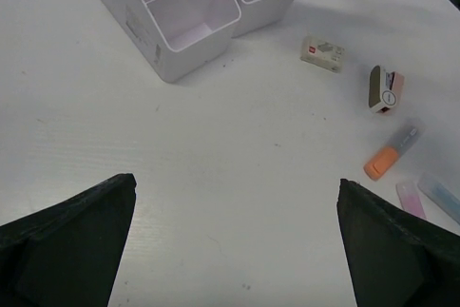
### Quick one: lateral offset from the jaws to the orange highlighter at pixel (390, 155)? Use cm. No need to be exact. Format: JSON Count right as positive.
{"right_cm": 18}

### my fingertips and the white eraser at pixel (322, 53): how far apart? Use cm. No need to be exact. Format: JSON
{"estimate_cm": 37}

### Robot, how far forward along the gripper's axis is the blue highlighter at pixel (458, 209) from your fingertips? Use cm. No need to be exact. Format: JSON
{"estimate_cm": 16}

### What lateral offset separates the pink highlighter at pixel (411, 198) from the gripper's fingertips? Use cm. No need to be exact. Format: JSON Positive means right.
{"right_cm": 21}

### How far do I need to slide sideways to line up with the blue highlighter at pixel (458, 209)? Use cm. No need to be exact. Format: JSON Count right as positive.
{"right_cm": 27}

